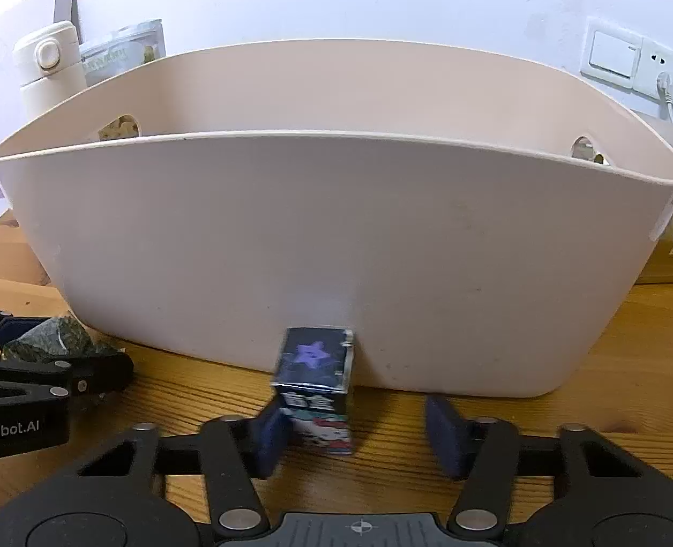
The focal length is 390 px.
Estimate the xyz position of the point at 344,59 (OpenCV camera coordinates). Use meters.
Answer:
(0.004, -0.150, 0.253)

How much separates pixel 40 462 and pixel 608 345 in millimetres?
304

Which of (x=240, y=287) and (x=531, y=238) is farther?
(x=240, y=287)

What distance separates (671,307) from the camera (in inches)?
8.03

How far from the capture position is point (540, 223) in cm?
9.2

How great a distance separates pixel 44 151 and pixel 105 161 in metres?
0.032

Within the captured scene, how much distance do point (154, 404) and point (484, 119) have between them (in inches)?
10.46

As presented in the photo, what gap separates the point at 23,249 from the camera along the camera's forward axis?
28.2cm

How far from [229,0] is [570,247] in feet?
1.871

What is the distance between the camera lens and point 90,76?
0.326 meters

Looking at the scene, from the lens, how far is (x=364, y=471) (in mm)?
143

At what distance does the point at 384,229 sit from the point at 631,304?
208 mm

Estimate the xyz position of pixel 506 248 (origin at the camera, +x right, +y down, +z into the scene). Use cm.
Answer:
(4.4, -0.7, 9.9)

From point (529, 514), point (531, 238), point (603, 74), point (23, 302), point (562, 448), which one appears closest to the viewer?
point (562, 448)

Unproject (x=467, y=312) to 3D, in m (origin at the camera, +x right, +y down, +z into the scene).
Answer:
(0.040, 0.012, 0.119)

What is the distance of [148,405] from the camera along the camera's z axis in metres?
0.166

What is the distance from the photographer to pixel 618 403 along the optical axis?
6.11 inches

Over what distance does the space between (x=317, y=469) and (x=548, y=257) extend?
11.4 centimetres

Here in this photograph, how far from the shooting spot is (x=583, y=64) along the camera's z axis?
41.8cm

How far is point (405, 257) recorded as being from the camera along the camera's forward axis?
10.7 centimetres

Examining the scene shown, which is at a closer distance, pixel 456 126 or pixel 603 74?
pixel 456 126

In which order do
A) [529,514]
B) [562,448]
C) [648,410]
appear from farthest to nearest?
1. [648,410]
2. [529,514]
3. [562,448]

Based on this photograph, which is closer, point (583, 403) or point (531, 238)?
point (531, 238)
